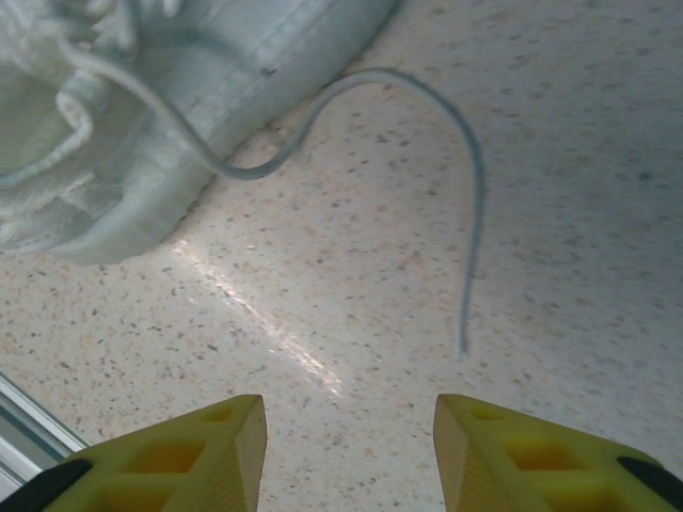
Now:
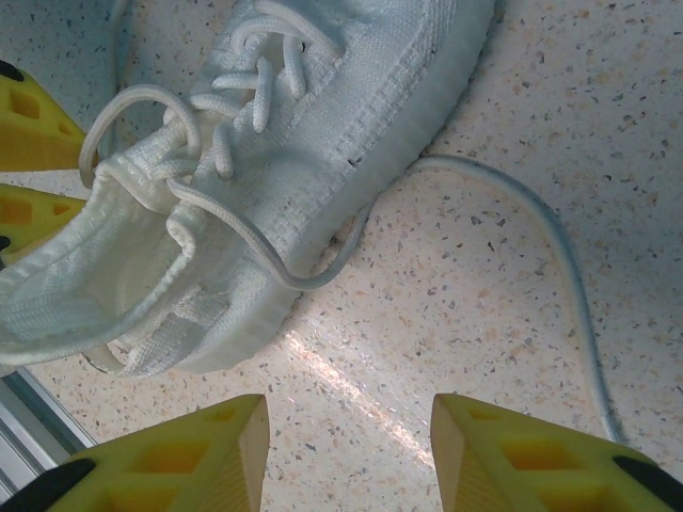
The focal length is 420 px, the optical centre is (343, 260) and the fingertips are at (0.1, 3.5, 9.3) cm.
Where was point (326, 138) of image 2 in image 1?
[243, 39]
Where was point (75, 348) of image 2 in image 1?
out of view
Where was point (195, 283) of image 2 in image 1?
[89, 169]
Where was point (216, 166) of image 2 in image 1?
[119, 44]
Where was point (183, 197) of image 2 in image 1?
[81, 65]
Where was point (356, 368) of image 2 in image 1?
[261, 273]
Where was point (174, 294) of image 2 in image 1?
[63, 177]
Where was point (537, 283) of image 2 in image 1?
[429, 202]
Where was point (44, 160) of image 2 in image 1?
out of view
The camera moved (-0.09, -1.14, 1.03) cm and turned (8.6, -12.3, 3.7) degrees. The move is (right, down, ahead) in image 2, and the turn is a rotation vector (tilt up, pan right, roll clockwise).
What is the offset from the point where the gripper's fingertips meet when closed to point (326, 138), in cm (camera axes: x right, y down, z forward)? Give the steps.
Match in image 1: (243, 39)
Lens distortion: too large to triangulate
Estimated depth ≈ 15.1 cm
Right of the camera = (x - centre x) · depth / focal length = (326 - 343) · 15.1 / 420 = -0.6 cm
Down from the camera = (y - centre y) · depth / focal length = (138 - 260) · 15.1 / 420 = -4.4 cm
Offset = (right, down, depth) - fingertips = (-0.6, -4.4, 15.1) - (0.1, 3.5, 9.3) = (-0.7, -7.9, 5.8) cm
Would the fingertips close on that exact spot? no
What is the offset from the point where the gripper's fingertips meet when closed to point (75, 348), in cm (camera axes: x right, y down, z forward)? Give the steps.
Match in image 1: out of view, so can't triangulate
Estimated depth ≈ 11.8 cm
Right of the camera = (x - centre x) · depth / focal length = (75 - 343) · 11.8 / 420 = -7.5 cm
Down from the camera = (y - centre y) · depth / focal length = (348 - 260) · 11.8 / 420 = 2.5 cm
Offset = (right, down, depth) - fingertips = (-7.5, 2.5, 11.8) - (0.1, 3.5, 9.3) = (-7.6, -1.0, 2.5) cm
Would the fingertips close on that exact spot? no
